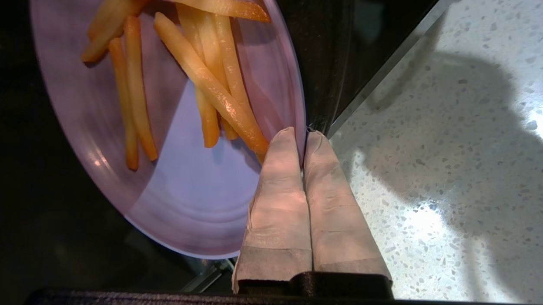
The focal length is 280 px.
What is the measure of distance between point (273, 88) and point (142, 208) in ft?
0.443

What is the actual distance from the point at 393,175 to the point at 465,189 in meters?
0.044

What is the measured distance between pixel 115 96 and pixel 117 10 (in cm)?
6.4

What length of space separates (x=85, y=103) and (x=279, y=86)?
6.23 inches

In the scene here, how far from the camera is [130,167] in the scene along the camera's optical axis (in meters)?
0.206

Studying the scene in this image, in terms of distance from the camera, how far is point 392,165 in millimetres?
197

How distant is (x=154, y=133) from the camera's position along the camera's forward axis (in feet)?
0.647

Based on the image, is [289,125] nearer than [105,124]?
Yes

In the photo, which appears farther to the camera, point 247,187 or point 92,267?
point 92,267

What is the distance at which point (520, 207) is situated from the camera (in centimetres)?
16.4

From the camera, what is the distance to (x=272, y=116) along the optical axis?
0.463 ft

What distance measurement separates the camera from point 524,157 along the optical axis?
0.515 feet

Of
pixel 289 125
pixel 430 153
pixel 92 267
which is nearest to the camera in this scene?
pixel 289 125

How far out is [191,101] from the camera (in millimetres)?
180

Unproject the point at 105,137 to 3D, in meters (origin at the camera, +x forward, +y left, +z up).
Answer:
(0.209, 0.124, 0.011)

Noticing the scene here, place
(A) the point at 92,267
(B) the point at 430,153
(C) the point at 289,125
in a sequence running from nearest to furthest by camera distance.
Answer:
(C) the point at 289,125, (B) the point at 430,153, (A) the point at 92,267

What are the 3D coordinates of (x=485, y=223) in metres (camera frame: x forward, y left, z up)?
(0.175, -0.136, -0.046)

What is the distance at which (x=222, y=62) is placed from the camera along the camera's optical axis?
141mm

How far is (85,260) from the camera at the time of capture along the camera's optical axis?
251 millimetres

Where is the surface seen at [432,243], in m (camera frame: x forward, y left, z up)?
(0.196, -0.115, -0.065)

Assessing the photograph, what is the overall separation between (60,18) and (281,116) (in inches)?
6.62

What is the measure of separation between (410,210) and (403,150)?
45mm
